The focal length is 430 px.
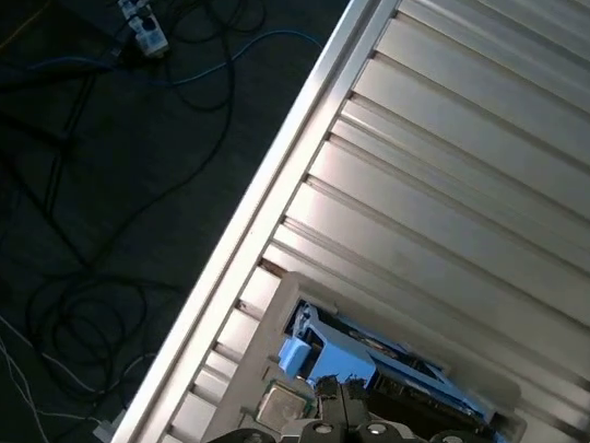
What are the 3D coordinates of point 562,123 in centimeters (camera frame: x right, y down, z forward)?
(22.5, -8.3, 36.0)

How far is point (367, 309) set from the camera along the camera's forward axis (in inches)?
13.77

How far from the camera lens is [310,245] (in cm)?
36.0

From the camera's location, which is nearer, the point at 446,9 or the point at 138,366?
the point at 446,9

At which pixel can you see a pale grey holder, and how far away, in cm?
(273, 312), 34.9 cm

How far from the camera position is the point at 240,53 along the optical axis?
1224 millimetres

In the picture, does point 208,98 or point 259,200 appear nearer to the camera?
point 259,200

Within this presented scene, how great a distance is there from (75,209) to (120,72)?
0.398 metres

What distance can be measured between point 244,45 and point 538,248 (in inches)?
42.01

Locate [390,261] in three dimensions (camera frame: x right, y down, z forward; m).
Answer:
(0.080, 0.034, 0.357)

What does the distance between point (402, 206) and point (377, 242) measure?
0.037 m

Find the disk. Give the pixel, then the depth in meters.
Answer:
(339, 358), 0.197 meters

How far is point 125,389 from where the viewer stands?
1.180 m

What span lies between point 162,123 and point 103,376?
28.44 inches

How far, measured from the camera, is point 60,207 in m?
1.205

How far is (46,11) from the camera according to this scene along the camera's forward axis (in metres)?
1.211

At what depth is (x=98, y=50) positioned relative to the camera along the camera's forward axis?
3.934ft

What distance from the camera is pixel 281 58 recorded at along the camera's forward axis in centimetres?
122.2
